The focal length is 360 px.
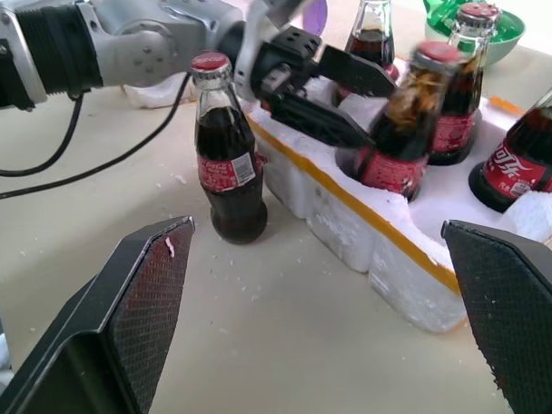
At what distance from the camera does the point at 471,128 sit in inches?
12.30

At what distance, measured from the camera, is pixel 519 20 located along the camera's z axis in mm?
532

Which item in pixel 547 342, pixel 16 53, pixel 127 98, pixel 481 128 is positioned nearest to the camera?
pixel 547 342

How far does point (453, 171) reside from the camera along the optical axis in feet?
1.024

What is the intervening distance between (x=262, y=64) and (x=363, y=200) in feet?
0.400

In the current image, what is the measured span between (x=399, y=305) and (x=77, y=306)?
27.0 centimetres

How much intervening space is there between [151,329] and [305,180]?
0.241 m

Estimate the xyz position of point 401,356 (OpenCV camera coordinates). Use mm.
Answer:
(98, 117, 281)

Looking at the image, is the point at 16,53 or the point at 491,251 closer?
the point at 491,251

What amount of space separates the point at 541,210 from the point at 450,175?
7.7 centimetres

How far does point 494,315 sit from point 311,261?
0.870 ft

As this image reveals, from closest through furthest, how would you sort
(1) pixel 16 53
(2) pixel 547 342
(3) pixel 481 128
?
(2) pixel 547 342 < (1) pixel 16 53 < (3) pixel 481 128

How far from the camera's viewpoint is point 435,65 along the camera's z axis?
9.70 inches

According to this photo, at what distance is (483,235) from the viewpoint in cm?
8.5

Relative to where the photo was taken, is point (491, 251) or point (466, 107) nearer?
point (491, 251)

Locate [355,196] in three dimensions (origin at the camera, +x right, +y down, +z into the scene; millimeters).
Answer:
(55, -7, 253)

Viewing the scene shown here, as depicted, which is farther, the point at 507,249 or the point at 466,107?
the point at 466,107

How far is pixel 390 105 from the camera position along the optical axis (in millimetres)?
264

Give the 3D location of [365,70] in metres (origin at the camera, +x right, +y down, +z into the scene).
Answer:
(0.077, -0.117, 0.310)

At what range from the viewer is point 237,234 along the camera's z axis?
33.8cm

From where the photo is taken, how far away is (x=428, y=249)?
0.231m

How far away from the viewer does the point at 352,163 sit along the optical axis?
0.983ft

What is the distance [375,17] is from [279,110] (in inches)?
5.34
